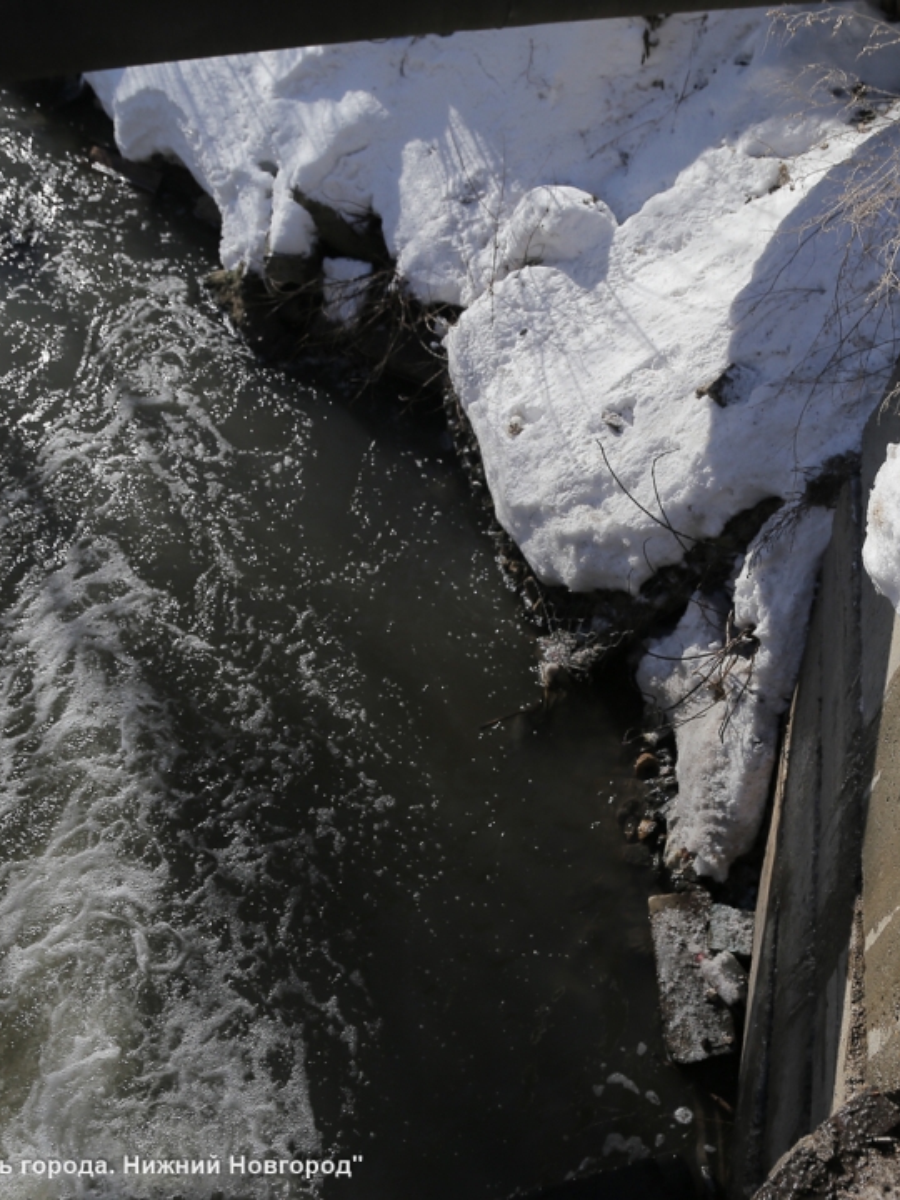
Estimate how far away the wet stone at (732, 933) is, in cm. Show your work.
Edge pixels: (731, 906), (731, 953)
True span ≈ 19.9 cm
Span in pixels = 953 - 906 = 47 px
Focal length ≈ 1000 px
Distance = focal length · true span / span in pixels = 1000 · 19.9 / 47 = 423.4 cm
